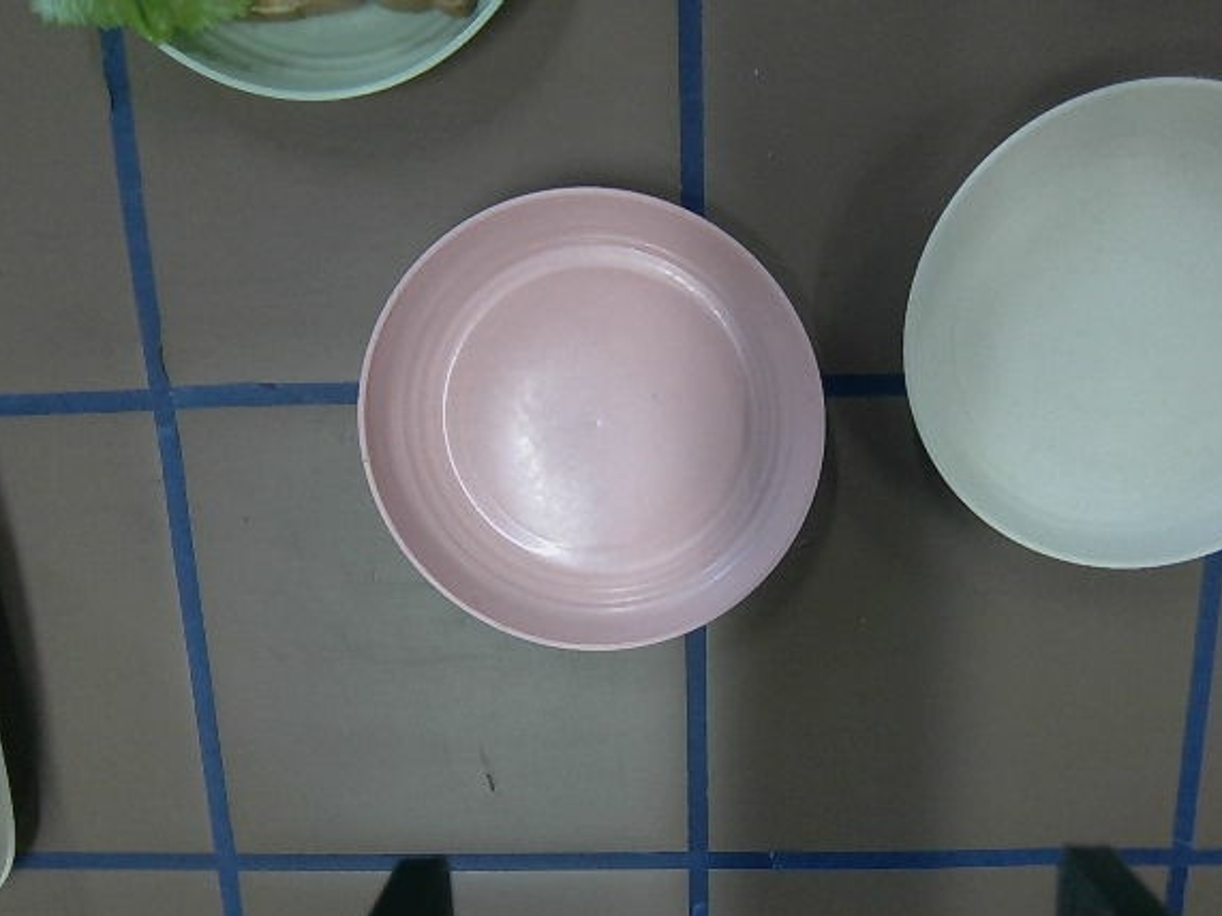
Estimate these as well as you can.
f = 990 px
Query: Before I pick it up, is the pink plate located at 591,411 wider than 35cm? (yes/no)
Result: no
